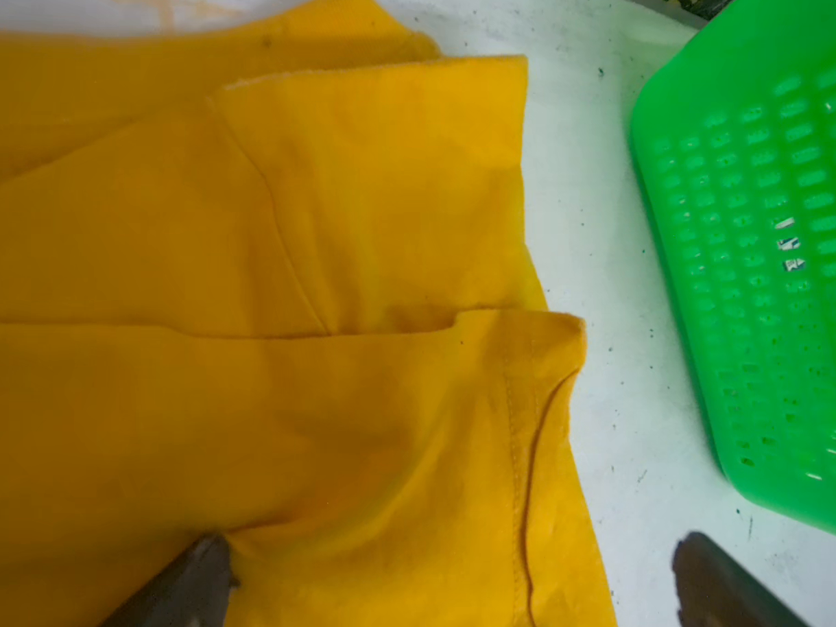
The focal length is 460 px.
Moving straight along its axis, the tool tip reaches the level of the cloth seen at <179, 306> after 2.9cm.
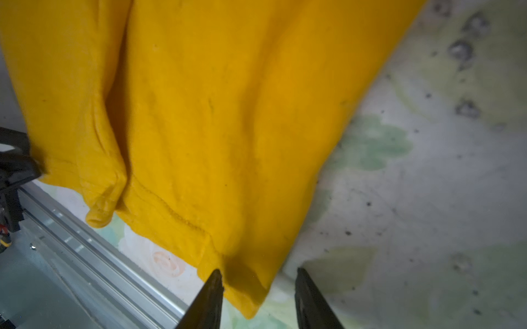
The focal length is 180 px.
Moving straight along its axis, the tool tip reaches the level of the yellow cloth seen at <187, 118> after 2.6cm.
